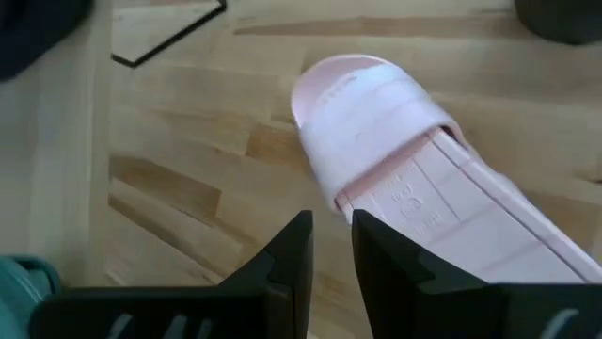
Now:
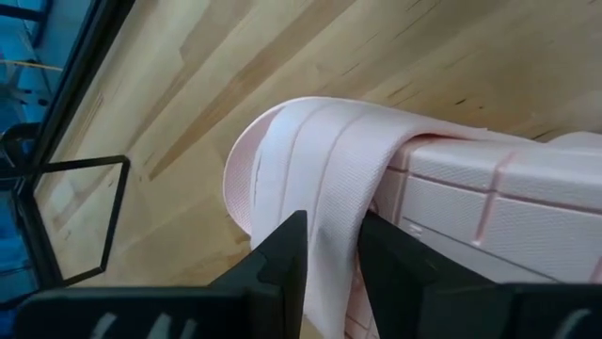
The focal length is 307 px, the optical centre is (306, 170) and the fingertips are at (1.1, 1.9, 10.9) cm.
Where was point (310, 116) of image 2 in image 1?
[395, 80]
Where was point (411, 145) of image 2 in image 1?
[440, 128]
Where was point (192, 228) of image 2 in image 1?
[244, 88]
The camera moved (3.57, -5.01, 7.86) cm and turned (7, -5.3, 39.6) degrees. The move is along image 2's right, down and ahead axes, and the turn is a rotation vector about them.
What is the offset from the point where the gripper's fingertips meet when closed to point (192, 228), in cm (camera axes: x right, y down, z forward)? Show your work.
Same point in image 1: (244, 88)
Lens distortion: small
With the camera's turn undone = (244, 88) rotated by (-7, 5.3, -39.6) degrees = (247, 172)
Parallax in y = 172 − 228 = -56 px
Pixels from centre = 172 − 170 = 2 px
Depth = (focal length × move down − pixels from centre × move ahead) ÷ parallax = (307 × (-5.01) − 2 × 7.86) ÷ (-56) = (-1538.07 − 15.72) ÷ (-56) = -1553.79 ÷ (-56) = 27.7 cm
Right of the camera = (x − centre x) × depth ÷ focal length = (192 − 306) × 27.7 ÷ 307 = -10.3 cm
Down from the camera = (y − centre y) × depth ÷ focal length = (228 − 170) × 27.7 ÷ 307 = 5.2 cm
From the fingertips = (right, down, depth) − fingertips = (-10.3, 5.2, 27.7) − (1.1, 1.9, 10.9) = (-11.4, 3.3, 16.8) cm
Would the fingertips close on that exact spot? no
